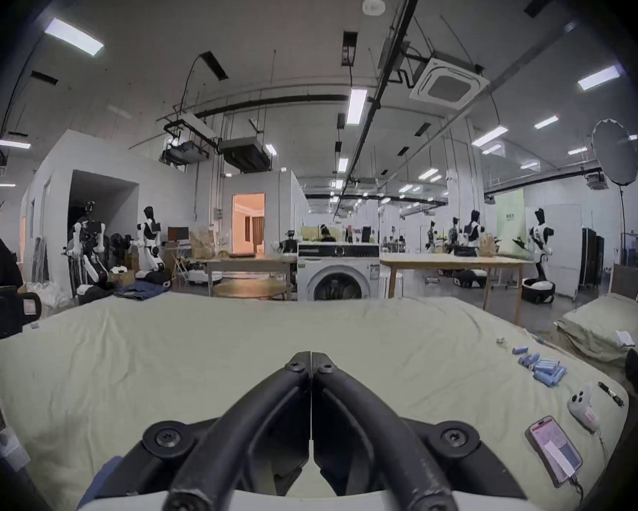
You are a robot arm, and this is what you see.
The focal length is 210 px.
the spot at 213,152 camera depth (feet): 18
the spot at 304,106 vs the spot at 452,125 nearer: spot at 452,125
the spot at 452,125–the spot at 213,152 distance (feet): 24
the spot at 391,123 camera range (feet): 20
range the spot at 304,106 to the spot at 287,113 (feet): 2
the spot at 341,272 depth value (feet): 5
